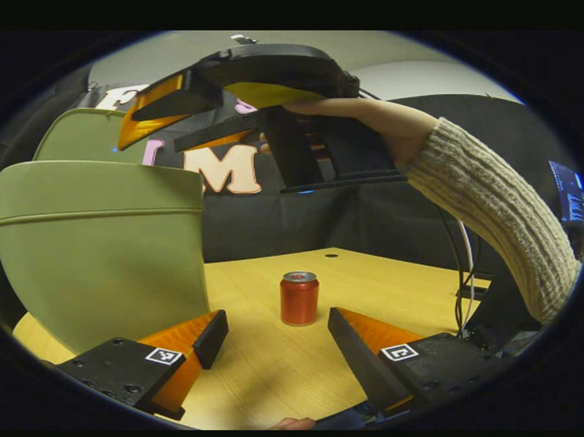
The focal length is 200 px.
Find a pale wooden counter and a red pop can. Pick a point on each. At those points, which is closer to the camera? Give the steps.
Pale wooden counter: pixel (263, 361), depth: about 21.6 cm
Red pop can: pixel (299, 298), depth: about 29.1 cm
Comparison: 21.6 < 29.1
Closer to the camera: pale wooden counter
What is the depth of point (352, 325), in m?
0.112
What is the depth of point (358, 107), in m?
0.102
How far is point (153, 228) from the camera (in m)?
0.145
